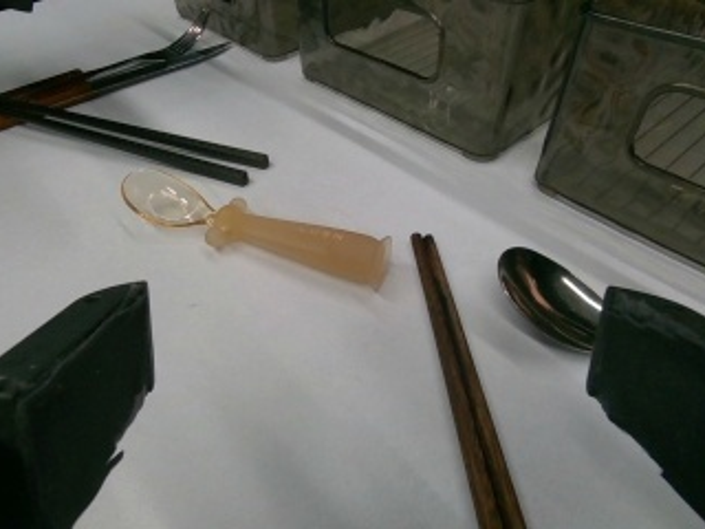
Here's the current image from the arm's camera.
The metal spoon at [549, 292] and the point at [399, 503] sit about 3.3in from each other.
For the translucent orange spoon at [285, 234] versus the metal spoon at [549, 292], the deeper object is the translucent orange spoon.
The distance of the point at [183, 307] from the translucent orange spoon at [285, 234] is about 2.0in.
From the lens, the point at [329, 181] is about 9.3in away.
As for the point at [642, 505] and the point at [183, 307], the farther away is the point at [183, 307].
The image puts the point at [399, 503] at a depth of 5.3in.
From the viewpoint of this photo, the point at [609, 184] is 7.9in away.
